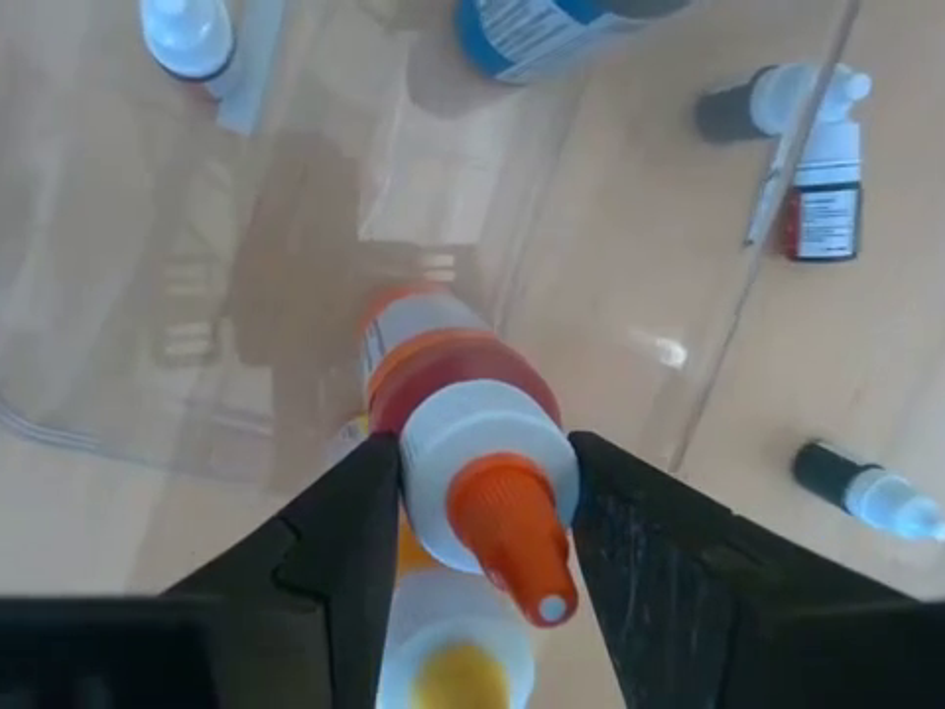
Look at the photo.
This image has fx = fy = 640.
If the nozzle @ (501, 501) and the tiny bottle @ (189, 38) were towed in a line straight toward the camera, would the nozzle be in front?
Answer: yes
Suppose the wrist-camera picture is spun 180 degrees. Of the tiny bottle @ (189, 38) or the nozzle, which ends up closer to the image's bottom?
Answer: the tiny bottle
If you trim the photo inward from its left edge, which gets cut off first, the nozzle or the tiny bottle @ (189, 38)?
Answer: the tiny bottle
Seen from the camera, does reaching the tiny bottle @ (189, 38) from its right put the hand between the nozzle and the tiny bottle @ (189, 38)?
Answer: yes
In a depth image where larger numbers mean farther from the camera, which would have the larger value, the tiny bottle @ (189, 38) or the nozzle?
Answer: the tiny bottle
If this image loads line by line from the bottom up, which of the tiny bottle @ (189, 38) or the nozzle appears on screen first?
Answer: the nozzle
